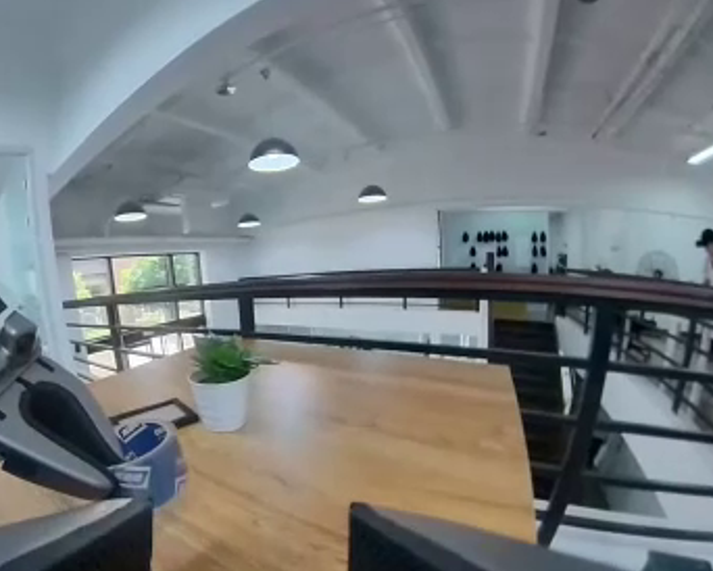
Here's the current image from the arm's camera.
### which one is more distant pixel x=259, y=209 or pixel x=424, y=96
pixel x=259, y=209

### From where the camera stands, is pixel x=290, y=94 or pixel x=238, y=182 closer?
pixel x=290, y=94

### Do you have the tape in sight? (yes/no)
Yes.

